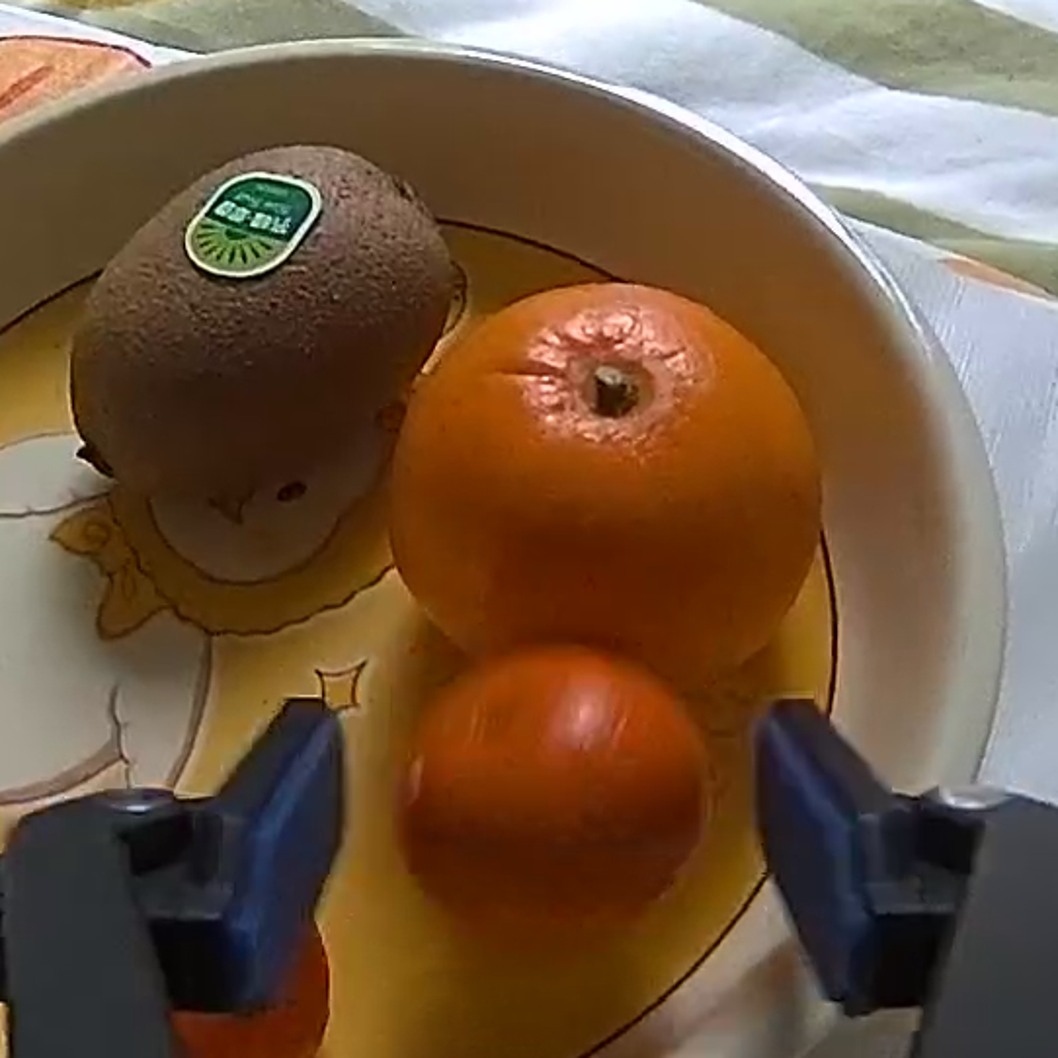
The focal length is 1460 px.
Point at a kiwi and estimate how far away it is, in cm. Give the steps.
Location: (274, 311)
Edge pixels: (86, 445), (421, 202)
Size in pixels = √((421 − 86)² + (445 − 202)²) = 414 px
Actual size ≈ 6.3 cm
Distance from the camera = focal length × actual size / size in pixels = 1460 × 6.3 / 414 = 22.2 cm
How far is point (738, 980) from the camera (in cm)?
15.7
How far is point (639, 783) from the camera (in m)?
0.141
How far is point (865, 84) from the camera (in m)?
0.569
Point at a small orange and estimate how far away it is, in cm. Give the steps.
Location: (610, 469)
Edge pixels: (397, 448), (820, 505)
Size in pixels = √((820 − 397)² + (505 − 448)²) = 427 px
Actual size ≈ 5.6 cm
Distance from the camera = focal length × actual size / size in pixels = 1460 × 5.6 / 427 = 19.1 cm
